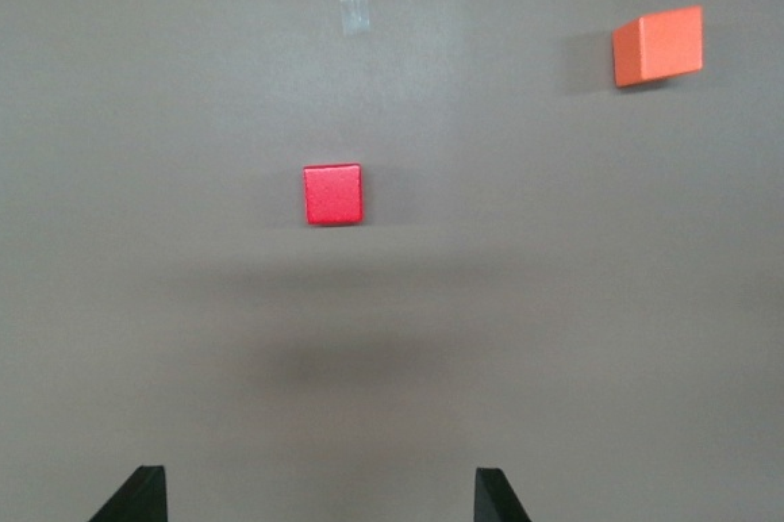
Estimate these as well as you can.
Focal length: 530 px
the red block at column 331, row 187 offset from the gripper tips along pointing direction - 29.9 centimetres.
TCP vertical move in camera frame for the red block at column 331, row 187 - Up.
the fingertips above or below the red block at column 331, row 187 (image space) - Below.
